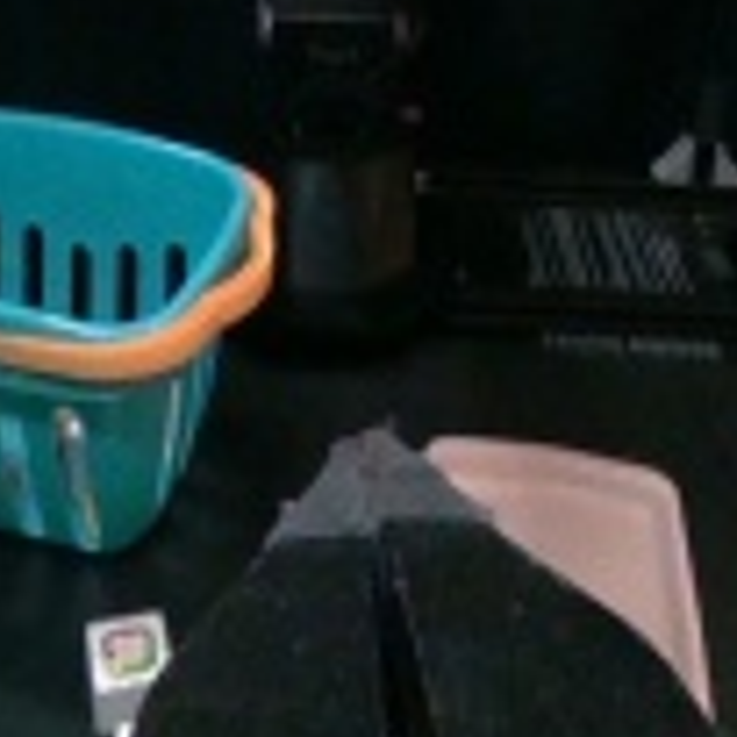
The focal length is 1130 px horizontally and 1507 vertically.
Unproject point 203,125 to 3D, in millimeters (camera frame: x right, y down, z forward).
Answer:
(-117, -129, 784)

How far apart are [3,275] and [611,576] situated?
1.144 feet

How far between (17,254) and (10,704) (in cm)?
21.0

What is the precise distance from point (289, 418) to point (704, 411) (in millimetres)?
241

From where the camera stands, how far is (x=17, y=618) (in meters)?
0.515

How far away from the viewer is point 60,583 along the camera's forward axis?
532 mm

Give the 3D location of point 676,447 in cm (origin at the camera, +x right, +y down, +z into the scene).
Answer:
(17.0, 3.3, 63.7)

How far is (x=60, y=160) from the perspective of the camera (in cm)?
59.8

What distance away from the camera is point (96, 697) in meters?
0.466

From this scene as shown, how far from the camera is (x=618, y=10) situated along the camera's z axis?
2.568ft

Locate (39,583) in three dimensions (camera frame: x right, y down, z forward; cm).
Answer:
(-15.8, 7.7, 53.1)

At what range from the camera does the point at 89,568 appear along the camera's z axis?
54.2 cm

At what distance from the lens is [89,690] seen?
49.0 centimetres

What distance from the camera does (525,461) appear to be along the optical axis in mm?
612

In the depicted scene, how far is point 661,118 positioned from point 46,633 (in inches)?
20.54

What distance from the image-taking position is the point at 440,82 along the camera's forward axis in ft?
2.630
